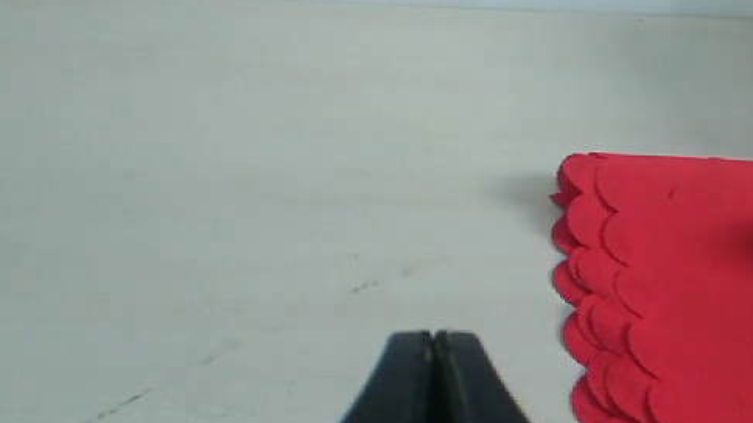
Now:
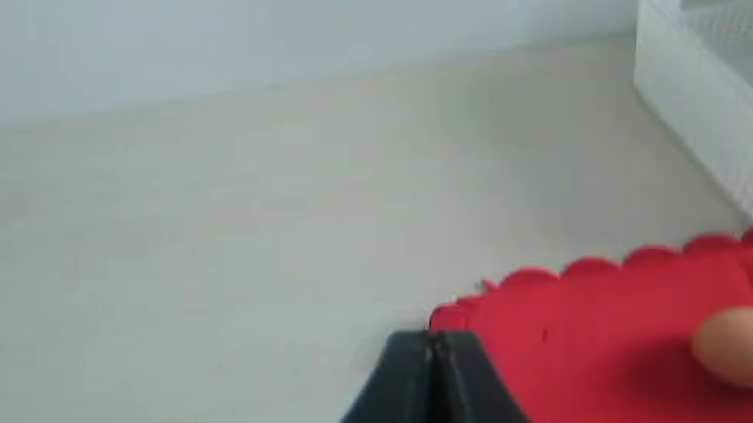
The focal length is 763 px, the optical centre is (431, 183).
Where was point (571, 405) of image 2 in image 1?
[690, 250]
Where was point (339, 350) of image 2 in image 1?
[467, 181]
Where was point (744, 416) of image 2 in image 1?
out of view
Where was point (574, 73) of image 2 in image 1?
[717, 38]
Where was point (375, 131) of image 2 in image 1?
[520, 47]
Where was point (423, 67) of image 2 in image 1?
[571, 14]
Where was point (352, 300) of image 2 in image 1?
[483, 151]
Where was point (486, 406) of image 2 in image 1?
on the gripper
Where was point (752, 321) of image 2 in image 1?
out of view
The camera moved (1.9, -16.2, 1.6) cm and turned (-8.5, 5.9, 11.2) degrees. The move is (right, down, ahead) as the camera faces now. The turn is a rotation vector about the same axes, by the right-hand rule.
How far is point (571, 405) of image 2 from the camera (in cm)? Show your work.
In image 1: (690, 250)
Lens distortion: small
Without the rotation = (690, 250) rotated by (8.5, -5.9, -11.2) degrees = (603, 94)
Disparity in y = 94 - 405 = -311 px
Pixels from centre = 94 - 183 = -89 px
Depth = (focal length * move down - pixels from centre * move ahead) / disparity = (763 * (-16.2) - (-89) * 1.6) / (-311) = (-12360.6 - (-142.4)) / (-311) = -12218.2 / (-311) = 39.3 cm
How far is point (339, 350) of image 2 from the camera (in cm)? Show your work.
In image 1: (467, 181)
Lens distortion: small
Without the rotation = (467, 181) rotated by (8.5, -5.9, -11.2) degrees = (376, 68)
Disparity in y = 68 - 350 = -282 px
Pixels from centre = 68 - 183 = -115 px
Depth = (focal length * move down - pixels from centre * move ahead) / disparity = (763 * (-16.2) - (-115) * 1.6) / (-282) = (-12360.6 - (-184)) / (-282) = -12176.6 / (-282) = 43.2 cm
